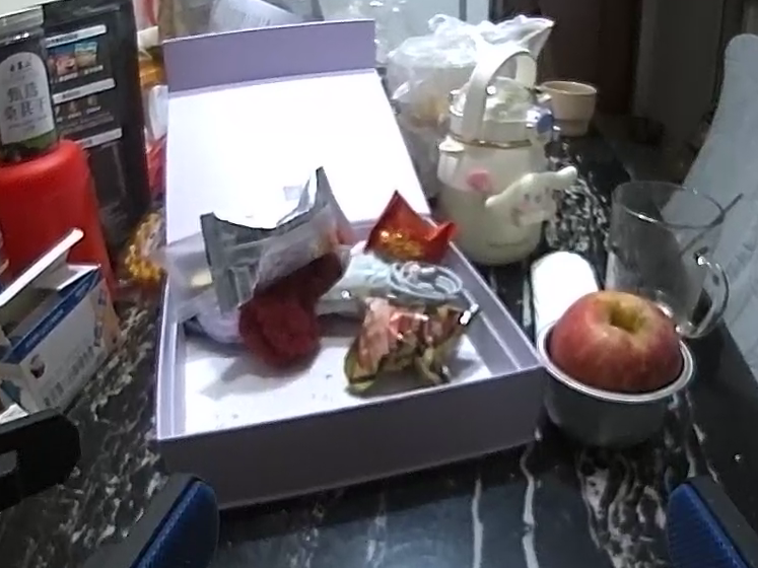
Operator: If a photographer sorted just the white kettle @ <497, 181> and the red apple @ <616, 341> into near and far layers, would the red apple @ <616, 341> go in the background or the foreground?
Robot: the foreground
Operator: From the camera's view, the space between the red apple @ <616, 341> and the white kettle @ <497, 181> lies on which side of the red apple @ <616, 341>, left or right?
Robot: left
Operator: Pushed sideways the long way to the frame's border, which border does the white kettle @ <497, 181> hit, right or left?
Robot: left
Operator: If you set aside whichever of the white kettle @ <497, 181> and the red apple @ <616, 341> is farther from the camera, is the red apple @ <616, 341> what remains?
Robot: yes
